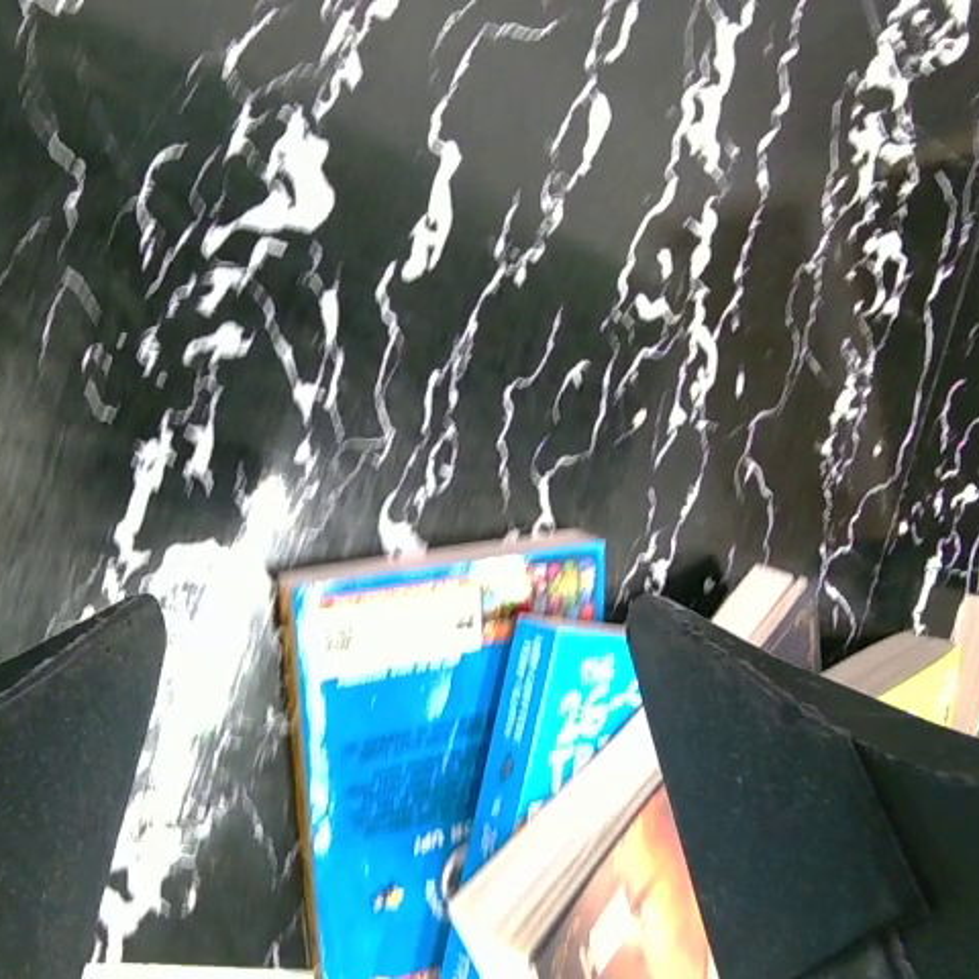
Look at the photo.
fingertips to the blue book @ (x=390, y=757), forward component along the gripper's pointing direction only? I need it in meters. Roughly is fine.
Still 0.04 m.
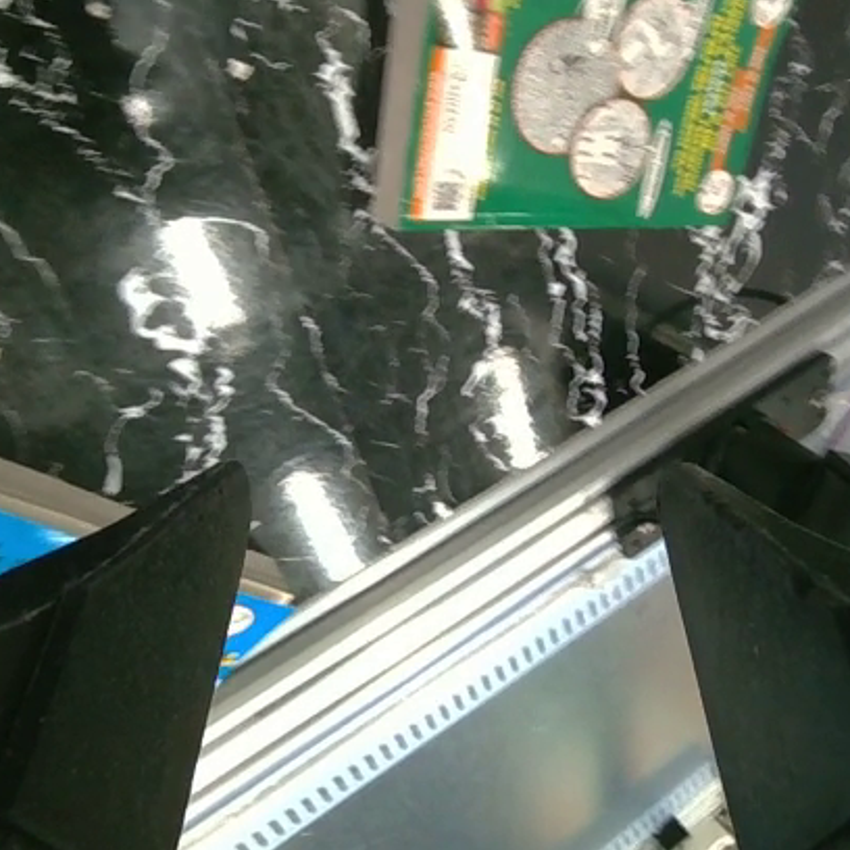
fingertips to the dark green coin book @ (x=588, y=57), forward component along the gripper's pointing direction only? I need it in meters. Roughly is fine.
Still 0.24 m.
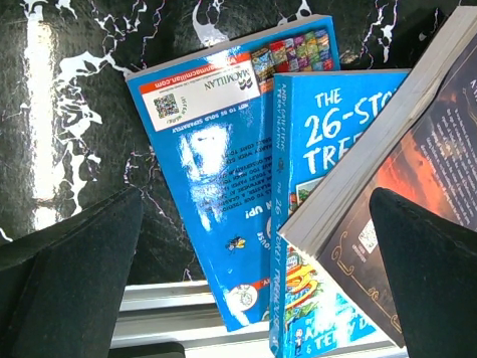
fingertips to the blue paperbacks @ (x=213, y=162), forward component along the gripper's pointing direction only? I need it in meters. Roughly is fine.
Still 0.07 m.
